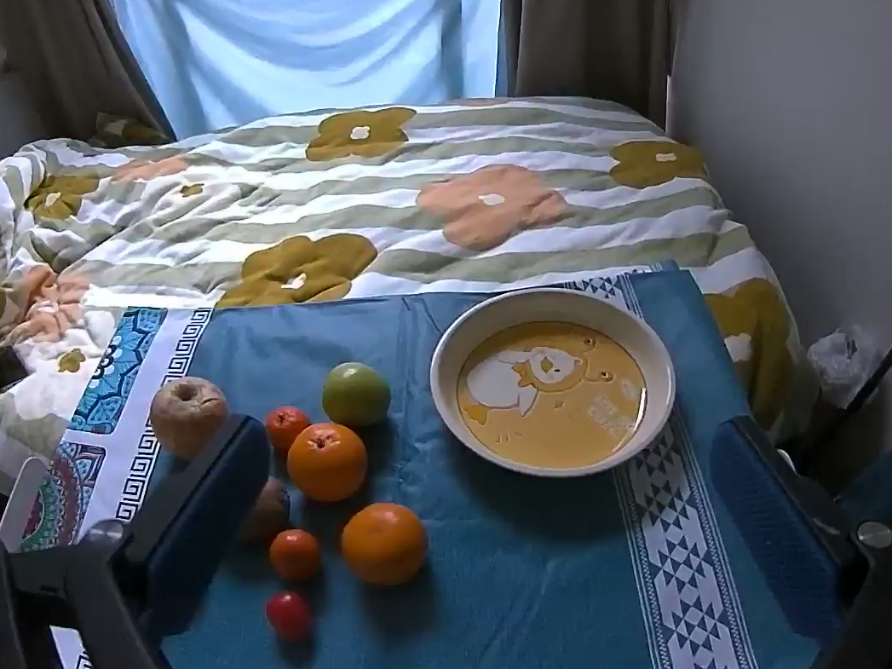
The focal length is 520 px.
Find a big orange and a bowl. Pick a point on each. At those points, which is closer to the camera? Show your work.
Big orange: pixel (326, 458), depth ~ 34.1 cm
Bowl: pixel (516, 308), depth ~ 48.9 cm
Compare the depths: 34.1 < 48.9
Closer: big orange
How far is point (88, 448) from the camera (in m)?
0.371
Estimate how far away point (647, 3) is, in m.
1.346
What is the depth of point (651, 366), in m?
0.432
